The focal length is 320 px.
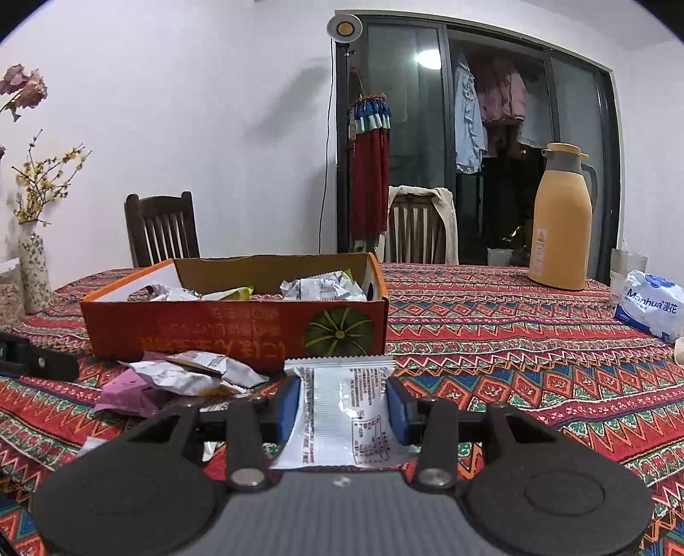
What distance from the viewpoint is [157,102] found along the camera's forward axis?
34.71 inches

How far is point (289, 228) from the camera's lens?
1.968 metres

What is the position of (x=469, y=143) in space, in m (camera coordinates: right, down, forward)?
(1.029, -1.352, 2.196)

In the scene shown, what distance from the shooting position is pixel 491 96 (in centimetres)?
227.4

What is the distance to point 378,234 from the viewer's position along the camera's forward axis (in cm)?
160.1

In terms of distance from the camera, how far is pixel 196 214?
1.336 metres

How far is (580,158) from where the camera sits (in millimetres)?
480

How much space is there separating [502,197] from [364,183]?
258.9 centimetres

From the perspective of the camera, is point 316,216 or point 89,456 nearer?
point 89,456

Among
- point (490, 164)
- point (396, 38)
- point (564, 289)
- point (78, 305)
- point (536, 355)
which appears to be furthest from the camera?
point (490, 164)

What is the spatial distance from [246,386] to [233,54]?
6.678ft

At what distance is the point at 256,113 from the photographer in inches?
67.97

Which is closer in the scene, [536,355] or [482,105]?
[536,355]

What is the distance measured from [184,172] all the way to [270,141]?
0.803 m

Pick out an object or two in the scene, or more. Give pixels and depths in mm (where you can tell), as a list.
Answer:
- orange cardboard box (240, 334): 265 mm
- pink packet (128, 394): 199 mm
- tissue pack (650, 304)
- yellow thermos (562, 223): 516 mm
- white snack packet (342, 411): 132 mm

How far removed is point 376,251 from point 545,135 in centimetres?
223.0

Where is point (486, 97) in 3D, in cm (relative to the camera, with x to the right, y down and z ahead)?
(136.2, -200.7, 230.7)

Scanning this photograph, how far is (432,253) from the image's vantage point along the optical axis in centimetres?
168.9
